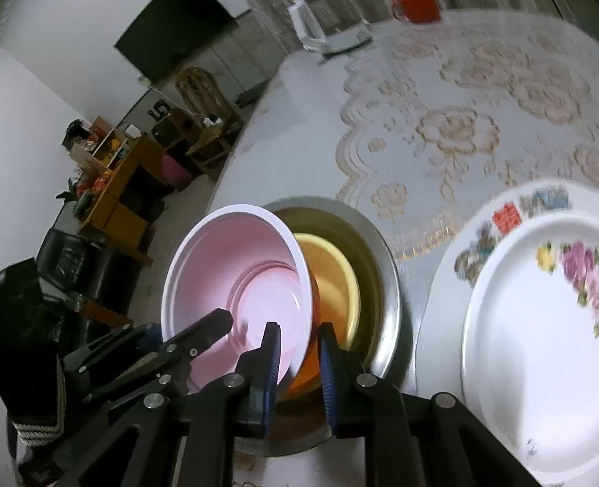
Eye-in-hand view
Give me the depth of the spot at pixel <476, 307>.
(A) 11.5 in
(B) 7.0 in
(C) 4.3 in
C
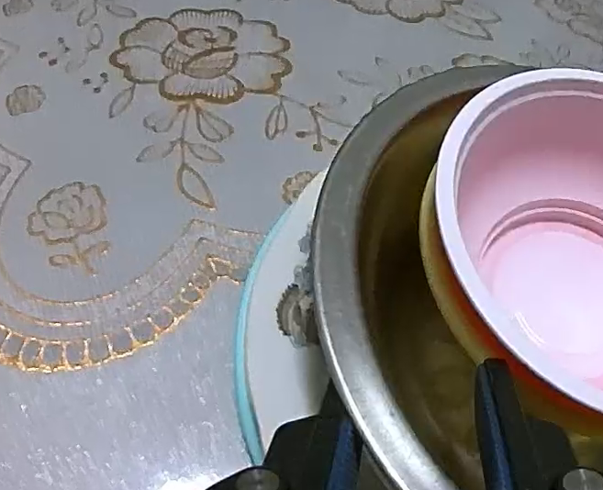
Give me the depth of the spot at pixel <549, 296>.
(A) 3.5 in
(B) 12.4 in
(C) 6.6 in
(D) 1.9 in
C
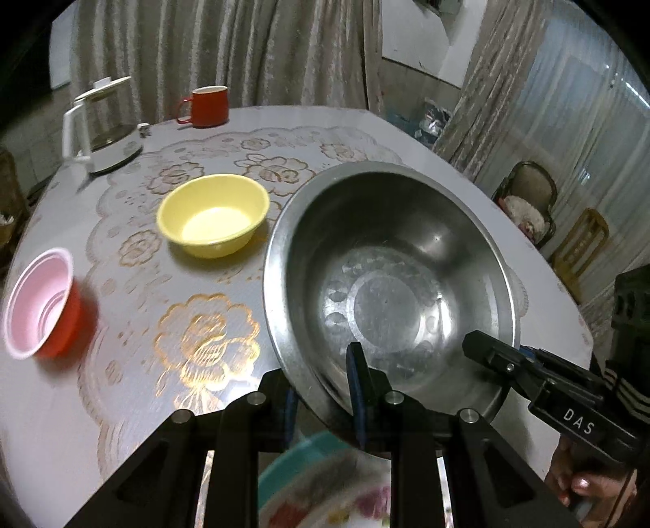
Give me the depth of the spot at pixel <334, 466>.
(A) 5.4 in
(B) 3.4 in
A
